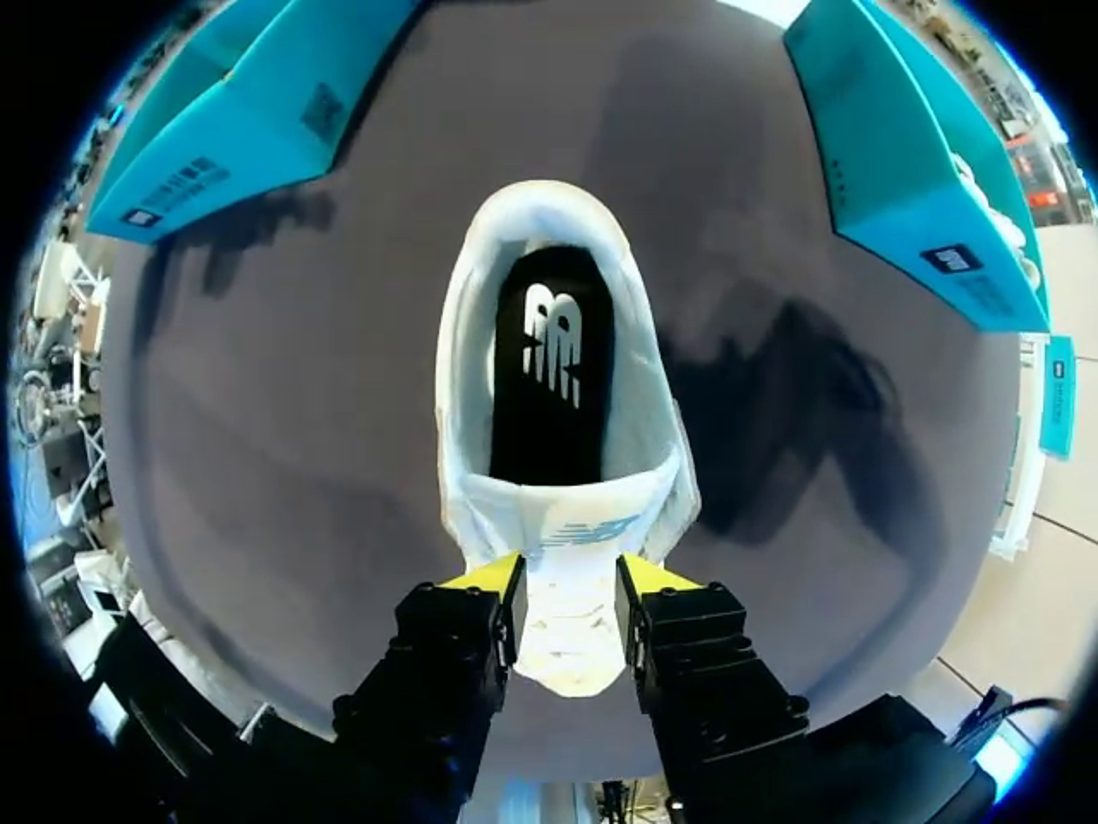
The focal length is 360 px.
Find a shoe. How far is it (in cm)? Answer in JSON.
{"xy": [567, 464], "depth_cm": 18.5}
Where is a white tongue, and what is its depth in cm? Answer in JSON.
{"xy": [567, 651], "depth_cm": 14.2}
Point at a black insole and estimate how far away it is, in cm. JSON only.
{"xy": [555, 316], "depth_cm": 16.9}
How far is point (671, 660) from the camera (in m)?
0.064
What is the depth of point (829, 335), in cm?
22.3
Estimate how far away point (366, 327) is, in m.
0.205
